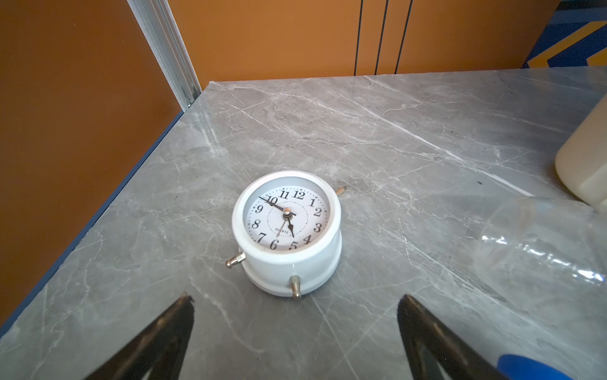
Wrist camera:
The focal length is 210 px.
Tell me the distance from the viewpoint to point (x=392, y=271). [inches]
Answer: 6.6 in
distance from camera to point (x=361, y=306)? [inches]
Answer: 6.1 in
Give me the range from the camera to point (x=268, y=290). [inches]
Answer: 6.1 in
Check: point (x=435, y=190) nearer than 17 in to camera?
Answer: Yep
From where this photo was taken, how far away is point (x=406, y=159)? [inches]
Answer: 9.6 in
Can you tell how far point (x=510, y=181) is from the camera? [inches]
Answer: 8.2 in
